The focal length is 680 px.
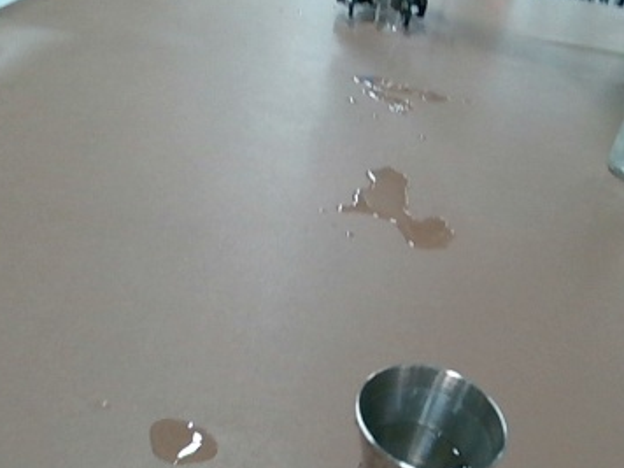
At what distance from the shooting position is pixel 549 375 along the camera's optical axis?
42.0 centimetres

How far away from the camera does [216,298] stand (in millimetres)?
439

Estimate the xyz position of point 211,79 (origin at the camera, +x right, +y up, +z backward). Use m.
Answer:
(-0.115, 0.175, -0.797)

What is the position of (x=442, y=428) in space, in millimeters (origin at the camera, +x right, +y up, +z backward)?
(43, -64, -219)

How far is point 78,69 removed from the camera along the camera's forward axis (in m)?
0.763

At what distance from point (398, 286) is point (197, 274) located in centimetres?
14.2

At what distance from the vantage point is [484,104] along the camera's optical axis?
875 mm

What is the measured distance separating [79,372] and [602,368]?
32.3 centimetres

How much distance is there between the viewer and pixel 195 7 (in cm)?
107.0

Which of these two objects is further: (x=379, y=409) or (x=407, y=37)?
(x=407, y=37)

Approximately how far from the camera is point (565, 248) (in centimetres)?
57.3

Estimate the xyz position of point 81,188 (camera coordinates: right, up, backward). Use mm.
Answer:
(-179, 35, -536)

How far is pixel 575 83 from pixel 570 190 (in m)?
0.423

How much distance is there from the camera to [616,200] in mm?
675

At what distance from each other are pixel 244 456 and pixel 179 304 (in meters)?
0.129

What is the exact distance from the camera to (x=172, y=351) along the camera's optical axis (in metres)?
0.389

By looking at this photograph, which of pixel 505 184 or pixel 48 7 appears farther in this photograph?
pixel 48 7

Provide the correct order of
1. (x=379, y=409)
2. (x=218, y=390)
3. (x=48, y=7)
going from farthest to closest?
(x=48, y=7), (x=218, y=390), (x=379, y=409)

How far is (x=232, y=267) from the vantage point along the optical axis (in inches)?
18.59

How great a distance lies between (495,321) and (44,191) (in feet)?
1.137

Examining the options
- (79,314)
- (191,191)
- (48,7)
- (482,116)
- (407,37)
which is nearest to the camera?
(79,314)

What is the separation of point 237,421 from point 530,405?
0.173 meters
